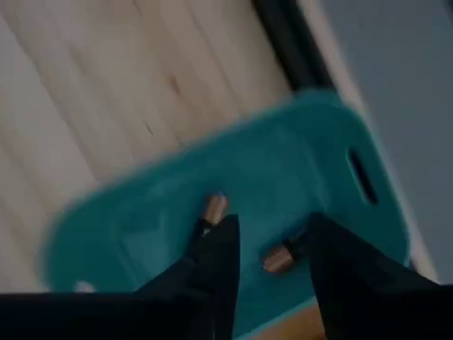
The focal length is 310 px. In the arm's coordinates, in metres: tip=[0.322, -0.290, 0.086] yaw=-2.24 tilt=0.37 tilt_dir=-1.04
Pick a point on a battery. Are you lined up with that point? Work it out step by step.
Battery: pixel (277, 259)
Where the gripper would land: (235, 198)
Gap right in the image ~ 0.026 m
Gap up in the image ~ -0.039 m
Image right, in the arm's axes = (cos(yaw), sin(yaw)) = (cos(-2.24), sin(-2.24)) = (-0.620, -0.784)
Image up, in the arm's axes = (-sin(yaw), cos(yaw)) = (0.784, -0.620)
Move = gap right * image right + gap up * image up = 0.026 * (-0.620, -0.784) + (-0.039) * (0.784, -0.620) = (-0.047, 0.004) m
Target = tip + move = (0.322, -0.290) + (-0.047, 0.004) = (0.275, -0.286) m
Length of the move = sqrt((-0.047)**2 + 0.004**2) = 0.047 m
Lined up (within 0.02 m)? 0.047 >= 0.02, so no
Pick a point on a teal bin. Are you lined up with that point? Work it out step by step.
Teal bin: pixel (245, 208)
Where the gripper would land: (235, 198)
Gap right in the image ~ 0.007 m
Gap up in the image ~ -0.007 m
Image right, in the arm's axes = (cos(yaw), sin(yaw)) = (cos(-2.24), sin(-2.24)) = (-0.620, -0.784)
Image up, in the arm's axes = (-sin(yaw), cos(yaw)) = (0.784, -0.620)
Move = gap right * image right + gap up * image up = 0.007 * (-0.620, -0.784) + (-0.007) * (0.784, -0.620) = (-0.010, -0.001) m
Target = tip + move = (0.322, -0.290) + (-0.010, -0.001) = (0.312, -0.291) m
Length of the move = sqrt((-0.010)**2 + (-0.001)**2) = 0.010 m
Lined up (within 0.02 m)? 0.010 < 0.02, so yes
